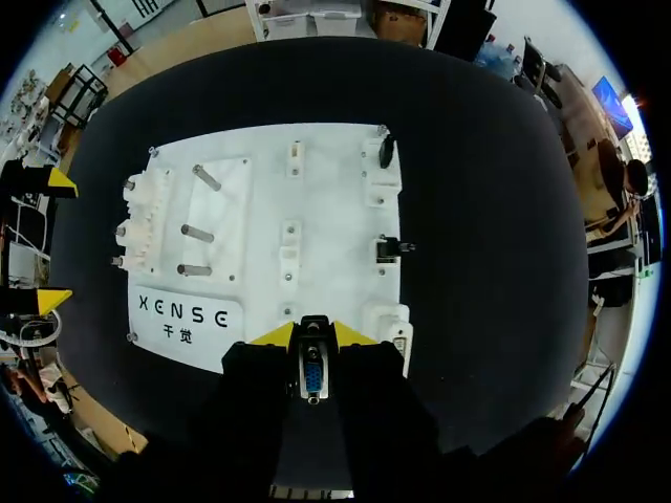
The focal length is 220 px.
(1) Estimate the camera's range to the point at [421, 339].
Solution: 17.6 cm
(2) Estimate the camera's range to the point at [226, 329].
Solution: 17.8 cm
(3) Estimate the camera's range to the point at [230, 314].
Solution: 18.0 cm
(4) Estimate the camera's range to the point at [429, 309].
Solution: 18.0 cm
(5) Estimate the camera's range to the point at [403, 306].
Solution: 14.8 cm
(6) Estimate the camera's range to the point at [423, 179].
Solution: 19.8 cm
